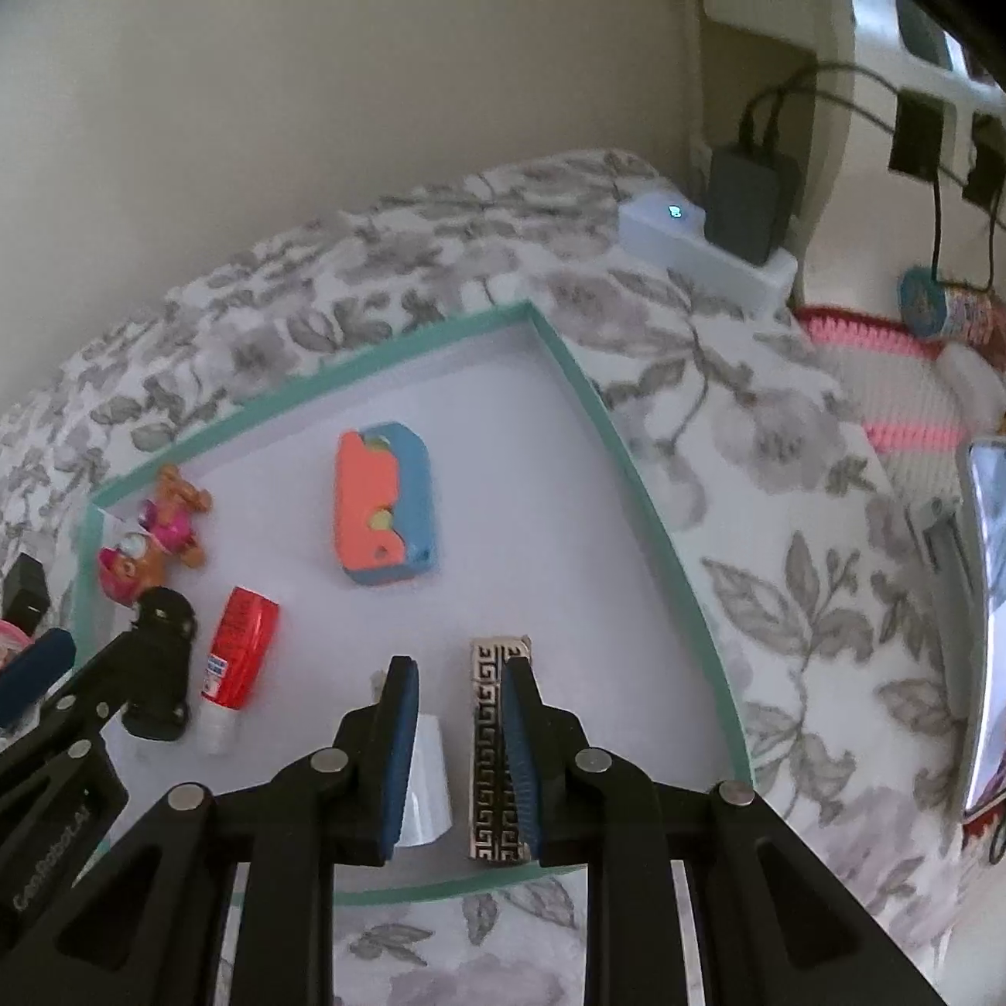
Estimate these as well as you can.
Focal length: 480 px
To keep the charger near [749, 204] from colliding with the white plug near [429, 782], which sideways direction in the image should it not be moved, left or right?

Left

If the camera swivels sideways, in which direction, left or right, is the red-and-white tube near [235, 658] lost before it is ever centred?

Right

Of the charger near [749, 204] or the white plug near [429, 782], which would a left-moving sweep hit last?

The white plug

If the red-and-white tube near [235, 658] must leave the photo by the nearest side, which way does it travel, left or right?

Left

